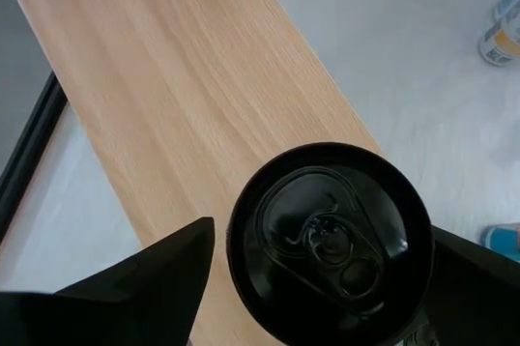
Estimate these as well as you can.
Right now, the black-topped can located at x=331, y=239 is 0.022m from the gripper tips.
